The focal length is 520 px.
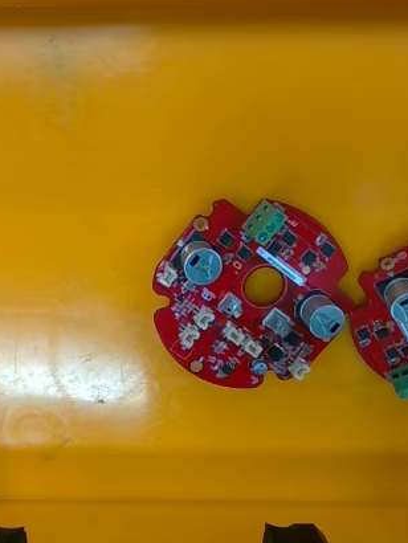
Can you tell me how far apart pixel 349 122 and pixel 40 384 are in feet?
0.647

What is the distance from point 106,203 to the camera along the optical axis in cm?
23.2

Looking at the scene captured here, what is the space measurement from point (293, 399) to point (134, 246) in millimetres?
121

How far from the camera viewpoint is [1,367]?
26.6cm

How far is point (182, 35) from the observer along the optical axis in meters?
0.207

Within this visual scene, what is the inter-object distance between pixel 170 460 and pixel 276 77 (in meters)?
0.210

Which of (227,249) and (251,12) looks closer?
(251,12)

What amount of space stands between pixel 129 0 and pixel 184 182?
74 mm

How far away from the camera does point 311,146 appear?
0.228 metres

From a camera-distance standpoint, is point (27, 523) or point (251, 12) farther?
point (27, 523)

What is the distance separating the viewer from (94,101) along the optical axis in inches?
8.44

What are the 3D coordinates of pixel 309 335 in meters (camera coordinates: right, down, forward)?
(0.050, 0.031, 0.254)

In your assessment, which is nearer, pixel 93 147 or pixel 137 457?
pixel 93 147

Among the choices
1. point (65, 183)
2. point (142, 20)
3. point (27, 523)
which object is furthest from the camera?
point (27, 523)

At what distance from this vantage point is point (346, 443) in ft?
0.980

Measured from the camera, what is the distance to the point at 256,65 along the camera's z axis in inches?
8.40

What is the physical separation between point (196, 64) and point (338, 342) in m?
0.150

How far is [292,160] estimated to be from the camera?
0.230 m

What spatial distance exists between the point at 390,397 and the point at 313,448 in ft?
0.168

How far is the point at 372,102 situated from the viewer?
0.222 metres

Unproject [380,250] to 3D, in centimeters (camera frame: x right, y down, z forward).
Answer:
(8.1, -0.9, 25.0)

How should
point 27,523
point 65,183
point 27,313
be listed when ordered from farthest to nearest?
point 27,523
point 27,313
point 65,183

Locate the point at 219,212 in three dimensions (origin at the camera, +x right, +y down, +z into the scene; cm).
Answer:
(0.6, -2.6, 23.2)
